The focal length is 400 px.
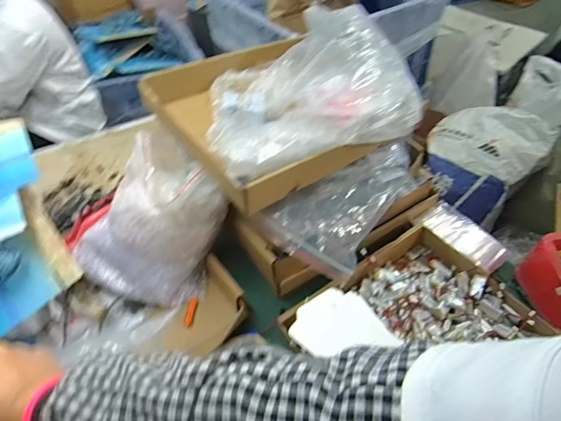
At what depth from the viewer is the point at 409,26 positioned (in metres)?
1.525

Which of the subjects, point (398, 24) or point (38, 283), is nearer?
point (38, 283)

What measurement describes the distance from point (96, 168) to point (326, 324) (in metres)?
0.777

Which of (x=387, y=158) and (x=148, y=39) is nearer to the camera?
(x=387, y=158)

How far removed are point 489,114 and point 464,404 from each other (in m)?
1.436

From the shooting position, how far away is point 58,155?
1.073 metres

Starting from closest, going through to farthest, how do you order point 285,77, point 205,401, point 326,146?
point 205,401 → point 326,146 → point 285,77

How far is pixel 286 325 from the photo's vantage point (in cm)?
61.1

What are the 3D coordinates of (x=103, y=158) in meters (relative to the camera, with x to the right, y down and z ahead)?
(-0.465, -0.137, 1.082)

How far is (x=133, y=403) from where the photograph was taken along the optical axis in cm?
26.2

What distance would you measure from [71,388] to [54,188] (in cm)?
81.9

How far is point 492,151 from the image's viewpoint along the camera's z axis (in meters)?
1.315

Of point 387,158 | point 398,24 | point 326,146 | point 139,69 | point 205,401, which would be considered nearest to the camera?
point 205,401

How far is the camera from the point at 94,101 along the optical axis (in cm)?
141.4

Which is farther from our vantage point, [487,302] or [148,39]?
[148,39]

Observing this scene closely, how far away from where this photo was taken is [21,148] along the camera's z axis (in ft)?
2.383

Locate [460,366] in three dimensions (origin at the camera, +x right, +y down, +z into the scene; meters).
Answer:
(0.089, 0.077, 0.190)

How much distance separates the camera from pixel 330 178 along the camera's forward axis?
657 mm

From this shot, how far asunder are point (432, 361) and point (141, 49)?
239.6 cm

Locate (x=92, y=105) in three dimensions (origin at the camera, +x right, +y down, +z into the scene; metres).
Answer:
(-0.640, -0.358, 1.405)

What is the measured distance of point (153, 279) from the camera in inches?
26.18

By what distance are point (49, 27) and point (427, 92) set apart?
1.603m

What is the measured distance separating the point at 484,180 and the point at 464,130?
208mm
